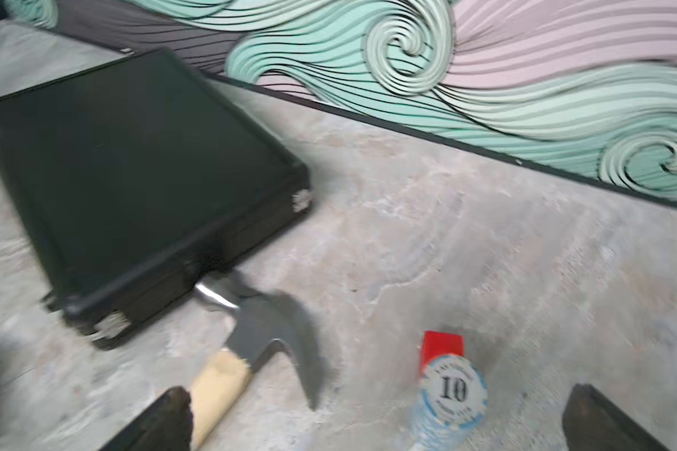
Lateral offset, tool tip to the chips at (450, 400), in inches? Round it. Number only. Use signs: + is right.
2

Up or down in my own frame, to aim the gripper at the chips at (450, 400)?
down

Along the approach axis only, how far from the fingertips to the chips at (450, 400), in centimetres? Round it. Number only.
9

